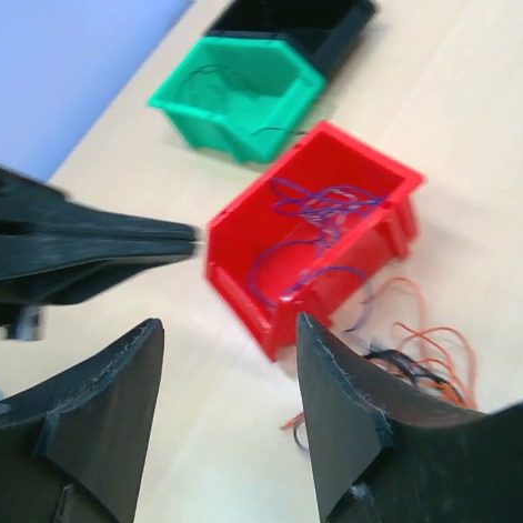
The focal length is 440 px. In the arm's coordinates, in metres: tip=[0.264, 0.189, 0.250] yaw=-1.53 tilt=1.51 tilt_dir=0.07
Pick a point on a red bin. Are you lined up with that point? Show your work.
Red bin: at (327, 158)
Spot straight below the gripper: (373, 459)
Gap right in the image ≈ 0.016 m (measured in the arm's xy plane; from this camera angle, the point appears left of the landing spot)
Gap up in the image ≈ 0.243 m
Image right, in the arm's axes = (cos(yaw), sin(yaw)) = (cos(-1.53), sin(-1.53)) = (0.041, -0.999)
Image up, in the arm's axes = (-sin(yaw), cos(yaw)) = (0.999, 0.041)
Move = gap right · image right + gap up · image up = 0.016 · (0.041, -0.999) + 0.243 · (0.999, 0.041) = (0.243, -0.006) m
Target = tip + move = (0.264, 0.189) + (0.243, -0.006) = (0.507, 0.183) m
Distance to move = √(0.243² + (-0.006)²) = 0.243 m
Lined up (within 0.02 m)? 0.243 ≥ 0.02, so no
